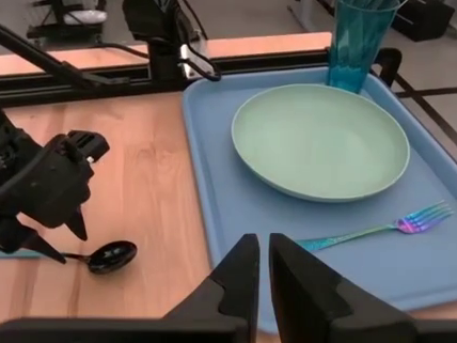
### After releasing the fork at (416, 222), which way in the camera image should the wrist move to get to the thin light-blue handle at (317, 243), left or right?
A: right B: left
B

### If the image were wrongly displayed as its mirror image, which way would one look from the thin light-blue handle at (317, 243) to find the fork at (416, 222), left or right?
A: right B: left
B

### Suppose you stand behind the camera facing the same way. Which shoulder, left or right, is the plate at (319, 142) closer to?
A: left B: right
B

